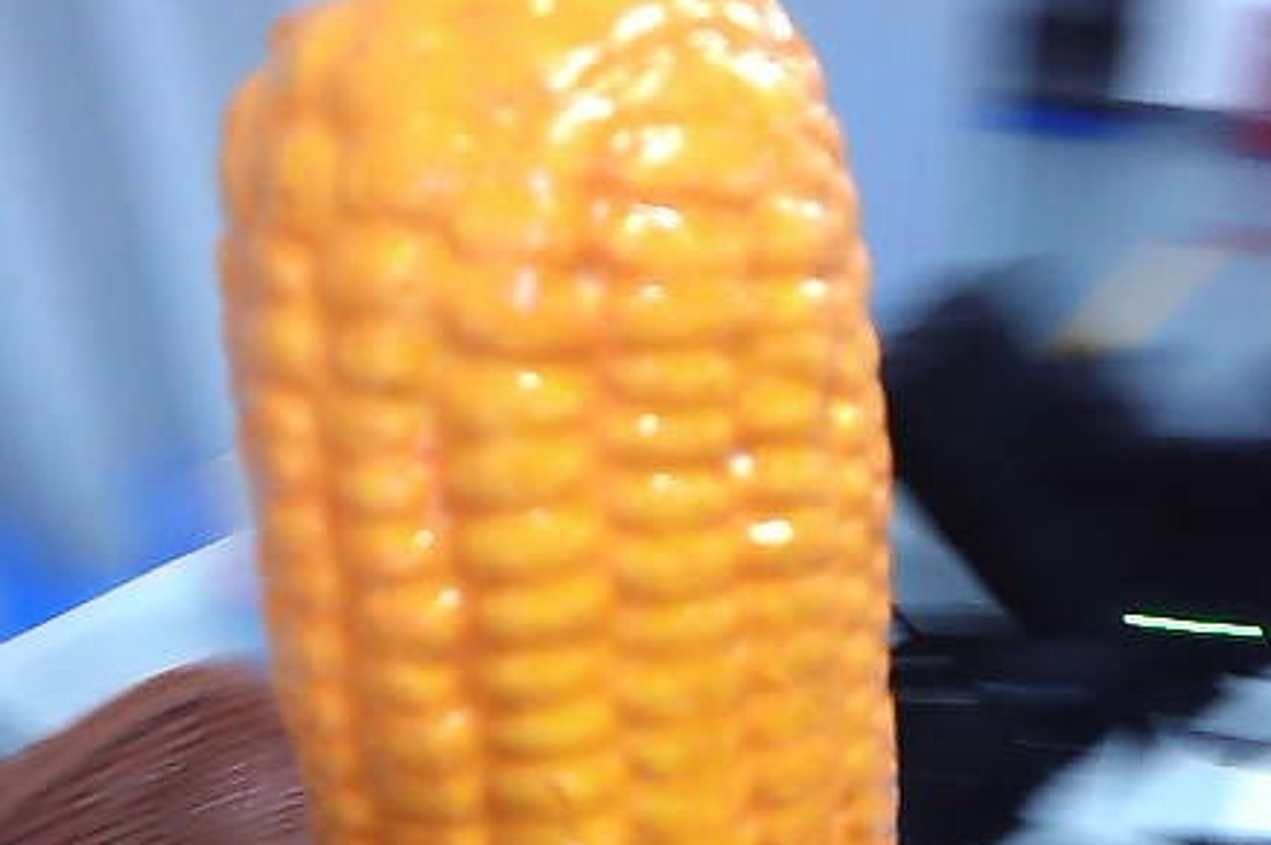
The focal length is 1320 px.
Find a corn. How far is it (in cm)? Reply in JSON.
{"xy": [552, 330], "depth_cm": 8.7}
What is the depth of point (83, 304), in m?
0.82
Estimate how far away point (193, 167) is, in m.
0.85
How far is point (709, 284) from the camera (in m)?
0.09
